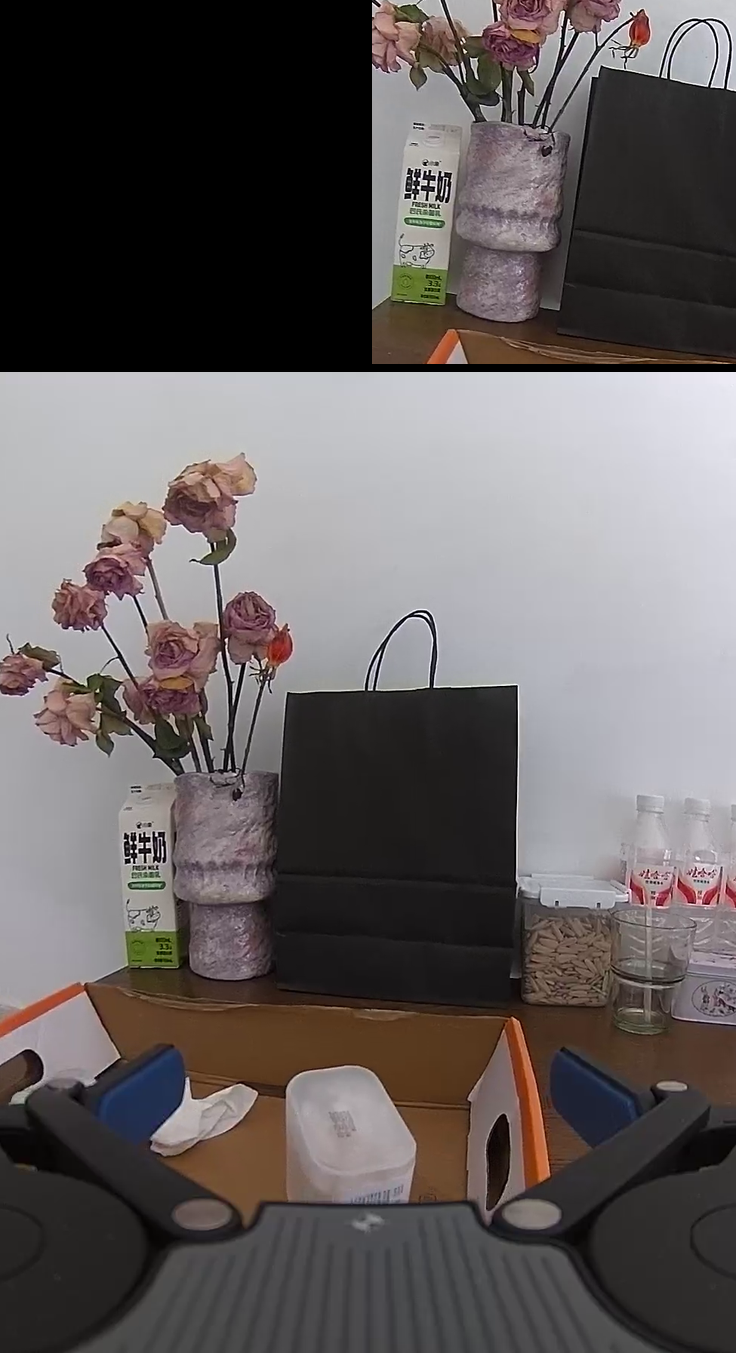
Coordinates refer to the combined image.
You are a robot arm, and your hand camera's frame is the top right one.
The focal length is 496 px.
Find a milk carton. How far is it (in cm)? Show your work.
Location: (427, 215)
Endpoints: (417, 304), (435, 123)
Apparent size = √((435 − 417)² + (304 − 123)²) = 182 px
Physical size ≈ 23.4 cm
Distance from the camera = focal length × physical size / apparent size = 496 × 23.4 / 182 = 63.8 cm
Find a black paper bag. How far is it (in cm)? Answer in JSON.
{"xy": [678, 212], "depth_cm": 56.3}
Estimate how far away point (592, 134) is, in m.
0.563
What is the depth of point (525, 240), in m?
0.579
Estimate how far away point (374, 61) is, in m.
0.457
